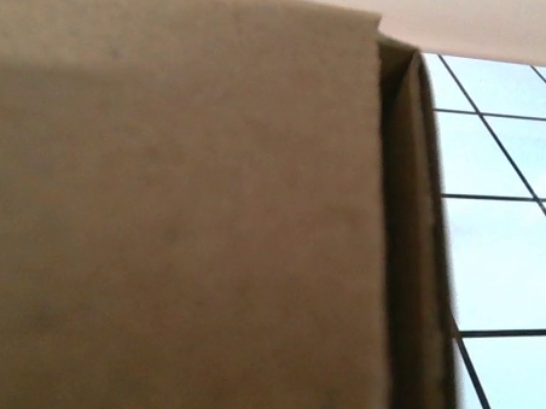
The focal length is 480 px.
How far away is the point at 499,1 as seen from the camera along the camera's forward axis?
468mm

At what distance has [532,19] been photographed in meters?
0.484

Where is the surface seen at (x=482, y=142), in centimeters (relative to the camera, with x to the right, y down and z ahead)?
(15.6, -4.6, 35.5)

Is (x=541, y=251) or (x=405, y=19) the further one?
(x=405, y=19)

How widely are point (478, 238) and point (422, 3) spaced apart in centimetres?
27.9

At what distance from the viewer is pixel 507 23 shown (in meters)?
0.484

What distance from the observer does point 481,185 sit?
31.6 centimetres

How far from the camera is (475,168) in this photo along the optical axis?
33.0 cm

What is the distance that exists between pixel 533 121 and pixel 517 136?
38 mm

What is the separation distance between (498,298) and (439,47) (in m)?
0.321

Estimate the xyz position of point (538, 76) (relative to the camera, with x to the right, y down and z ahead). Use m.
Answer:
(0.252, -0.121, 0.455)

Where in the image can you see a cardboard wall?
(137, 246)

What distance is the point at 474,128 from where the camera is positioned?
1.205 feet

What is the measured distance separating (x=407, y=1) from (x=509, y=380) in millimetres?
367

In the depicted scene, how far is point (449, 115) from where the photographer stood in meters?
0.377

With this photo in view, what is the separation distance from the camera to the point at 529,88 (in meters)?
0.433
